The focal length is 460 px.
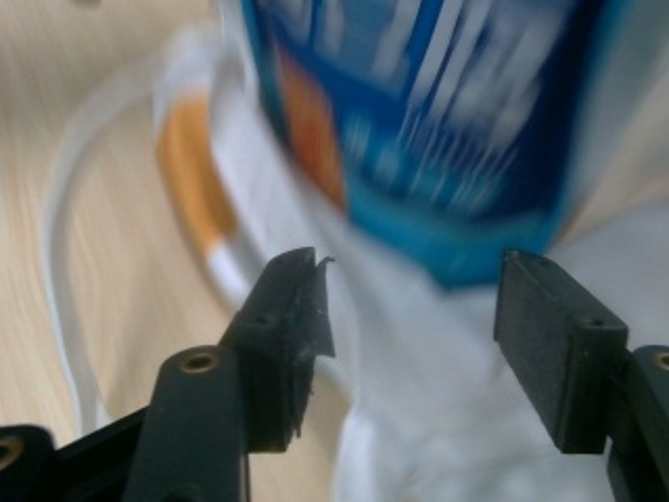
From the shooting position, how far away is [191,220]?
0.261m

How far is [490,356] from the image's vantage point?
208 mm

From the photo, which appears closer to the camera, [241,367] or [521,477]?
[241,367]

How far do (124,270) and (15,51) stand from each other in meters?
0.233

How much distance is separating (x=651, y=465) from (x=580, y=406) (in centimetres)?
1.2

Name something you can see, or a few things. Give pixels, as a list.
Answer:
- blurred pouch [423, 126]

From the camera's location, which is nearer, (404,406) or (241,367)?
(241,367)

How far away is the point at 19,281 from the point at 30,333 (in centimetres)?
3.4

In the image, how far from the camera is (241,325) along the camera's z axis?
0.240ft

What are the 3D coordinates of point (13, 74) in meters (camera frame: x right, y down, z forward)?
(-0.231, -0.128, 0.343)

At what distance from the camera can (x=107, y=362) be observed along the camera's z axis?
0.730 feet

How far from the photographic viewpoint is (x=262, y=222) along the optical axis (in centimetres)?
25.5

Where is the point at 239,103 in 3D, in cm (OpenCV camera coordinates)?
(-6.2, -9.7, 30.3)

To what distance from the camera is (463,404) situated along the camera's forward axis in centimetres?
19.8

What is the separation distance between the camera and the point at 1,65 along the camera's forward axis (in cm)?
34.9

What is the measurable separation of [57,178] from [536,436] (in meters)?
0.299

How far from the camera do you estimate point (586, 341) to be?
67 millimetres

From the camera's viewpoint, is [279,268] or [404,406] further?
[404,406]
